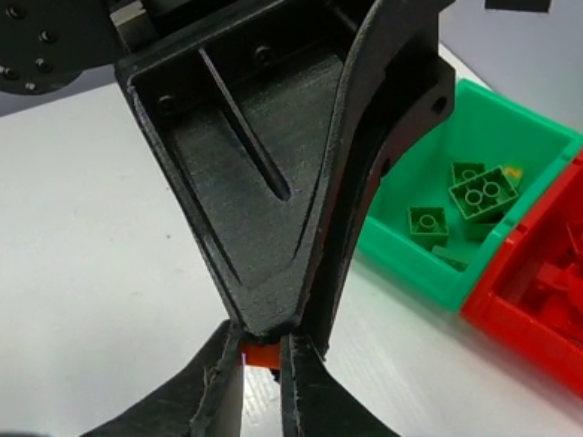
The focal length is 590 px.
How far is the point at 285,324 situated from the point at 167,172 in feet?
0.165

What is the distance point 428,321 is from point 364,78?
0.336m

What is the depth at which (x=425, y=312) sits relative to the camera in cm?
46.6

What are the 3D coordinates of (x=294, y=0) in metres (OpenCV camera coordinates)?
(0.001, -0.058, 0.161)

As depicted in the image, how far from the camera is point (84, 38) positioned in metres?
0.229

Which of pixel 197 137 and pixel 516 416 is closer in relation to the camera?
pixel 197 137

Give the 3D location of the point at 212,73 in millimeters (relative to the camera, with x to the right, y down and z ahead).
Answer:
(-21, -37, 155)

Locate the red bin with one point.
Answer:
(540, 343)

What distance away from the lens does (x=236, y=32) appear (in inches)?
6.23

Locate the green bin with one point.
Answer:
(409, 266)

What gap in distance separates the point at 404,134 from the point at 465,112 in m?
0.355

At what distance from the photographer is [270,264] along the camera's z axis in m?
0.134

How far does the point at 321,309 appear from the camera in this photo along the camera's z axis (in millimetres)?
162

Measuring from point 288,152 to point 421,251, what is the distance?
318mm

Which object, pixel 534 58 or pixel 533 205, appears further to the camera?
pixel 534 58

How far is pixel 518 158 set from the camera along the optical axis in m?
0.518

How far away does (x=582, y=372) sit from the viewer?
15.30 inches

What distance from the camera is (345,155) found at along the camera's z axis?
0.499 feet

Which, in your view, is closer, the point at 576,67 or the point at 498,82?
the point at 576,67
